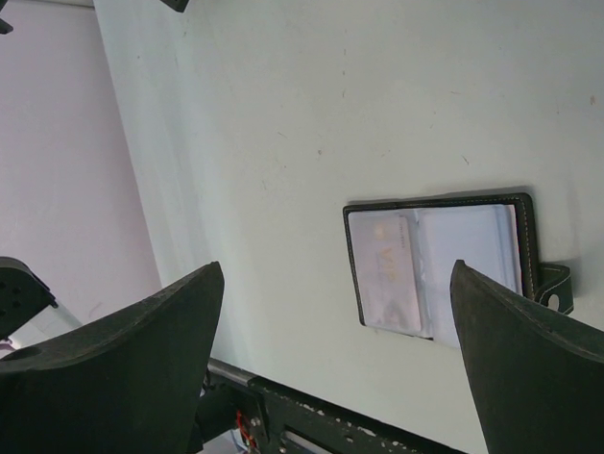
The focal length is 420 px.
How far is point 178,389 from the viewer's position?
0.111m

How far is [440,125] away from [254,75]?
0.231m

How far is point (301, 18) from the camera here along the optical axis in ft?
1.148

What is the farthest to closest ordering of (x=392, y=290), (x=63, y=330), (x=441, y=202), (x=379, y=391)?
(x=63, y=330)
(x=379, y=391)
(x=392, y=290)
(x=441, y=202)

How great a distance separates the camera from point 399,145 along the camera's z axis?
29.0cm

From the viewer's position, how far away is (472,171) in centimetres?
24.6

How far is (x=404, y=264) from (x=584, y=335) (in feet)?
0.719

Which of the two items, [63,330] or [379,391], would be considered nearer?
[379,391]

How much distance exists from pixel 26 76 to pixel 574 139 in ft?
3.006

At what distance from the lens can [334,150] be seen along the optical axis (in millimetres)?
348

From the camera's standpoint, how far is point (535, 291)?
0.721 ft

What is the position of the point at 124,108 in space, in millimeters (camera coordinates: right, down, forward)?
(-334, -225, 812)

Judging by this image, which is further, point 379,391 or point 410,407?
point 379,391

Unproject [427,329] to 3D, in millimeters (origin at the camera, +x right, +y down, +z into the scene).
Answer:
(91, 74, 293)

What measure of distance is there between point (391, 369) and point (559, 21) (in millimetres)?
274

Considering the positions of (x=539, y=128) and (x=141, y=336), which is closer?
(x=141, y=336)

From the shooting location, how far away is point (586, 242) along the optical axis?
0.659ft

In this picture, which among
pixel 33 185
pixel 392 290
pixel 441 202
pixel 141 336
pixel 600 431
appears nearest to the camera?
pixel 600 431

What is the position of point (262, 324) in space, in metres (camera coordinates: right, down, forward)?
(-0.048, 0.121, 0.523)

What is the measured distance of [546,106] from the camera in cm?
20.4

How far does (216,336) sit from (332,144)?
0.423 meters

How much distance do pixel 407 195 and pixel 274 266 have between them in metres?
0.217

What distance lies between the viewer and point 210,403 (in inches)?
23.81
